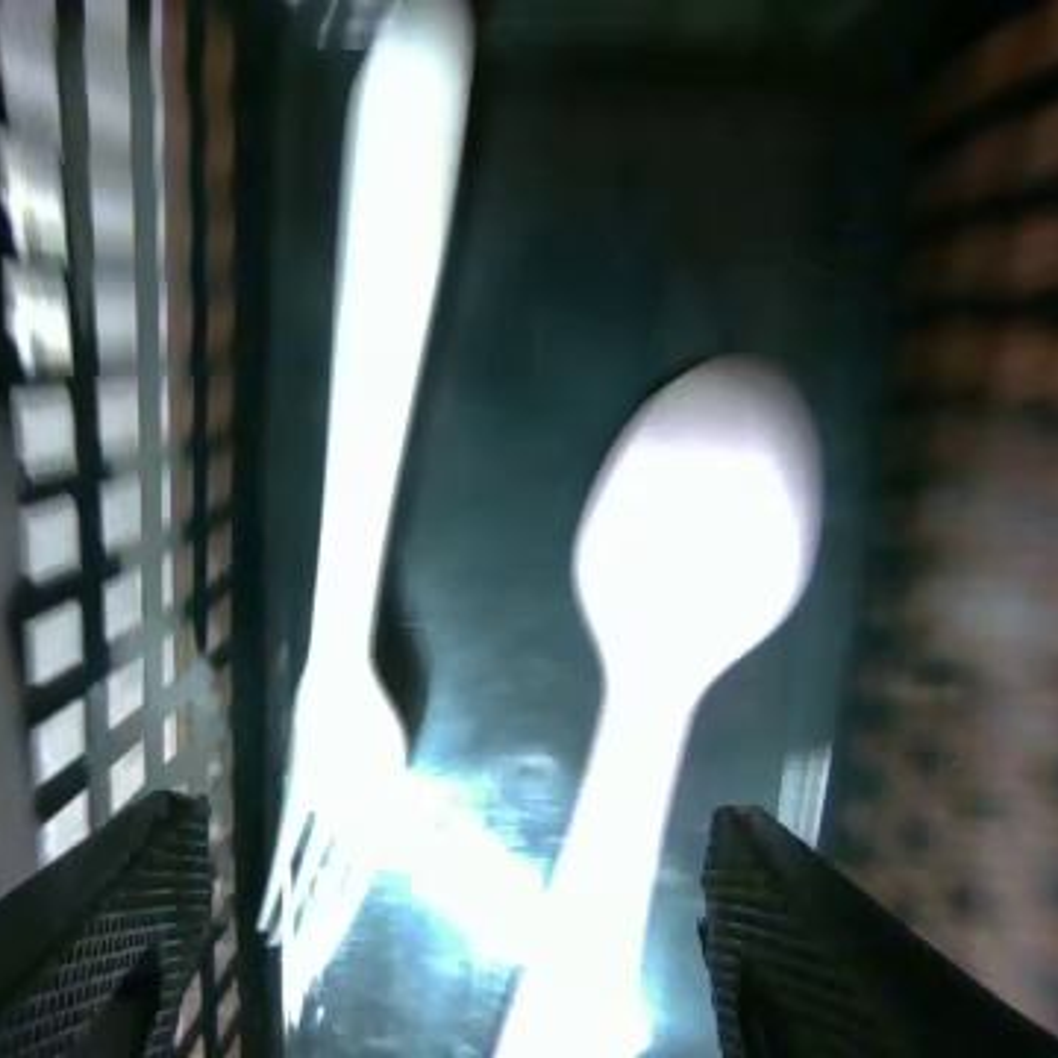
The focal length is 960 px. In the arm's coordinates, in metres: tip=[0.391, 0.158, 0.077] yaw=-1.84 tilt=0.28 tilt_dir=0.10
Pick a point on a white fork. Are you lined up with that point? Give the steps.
White fork: at (415, 72)
Going straight down, the gripper lands at: (501, 630)
Error right in the image ≈ -0.015 m
Error up in the image ≈ 0.100 m
Image right, in the arm's axes = (cos(yaw), sin(yaw)) = (cos(-1.84), sin(-1.84)) = (-0.266, -0.964)
Image up, in the arm's axes = (-sin(yaw), cos(yaw)) = (0.964, -0.266)
Move = error right × image right + error up × image up = -0.015 × (-0.266, -0.964) + 0.100 × (0.964, -0.266) = (0.100, -0.012) m
New position = tip + move = (0.391, 0.158) + (0.100, -0.012) = (0.491, 0.146) m
Distance to move = √(0.100² + (-0.012)²) = 0.101 m
Lined up (within 0.02 m)? 0.101 ≥ 0.02, so no
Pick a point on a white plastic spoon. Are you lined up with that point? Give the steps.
White plastic spoon: at (689, 509)
Going straight down, the gripper lands at: (501, 630)
Error right in the image ≈ 0.034 m
Error up in the image ≈ 0.024 m
Image right, in the arm's axes = (cos(yaw), sin(yaw)) = (cos(-1.84), sin(-1.84)) = (-0.266, -0.964)
Image up, in the arm's axes = (-sin(yaw), cos(yaw)) = (0.964, -0.266)
Move = error right × image right + error up × image up = 0.034 × (-0.266, -0.964) + 0.024 × (0.964, -0.266) = (0.014, -0.039) m
New position = tip + move = (0.391, 0.158) + (0.014, -0.039) = (0.405, 0.119) m
Distance to move = √(0.014² + (-0.039)²) = 0.041 m
Lined up (within 0.02 m)? 0.041 ≥ 0.02, so no
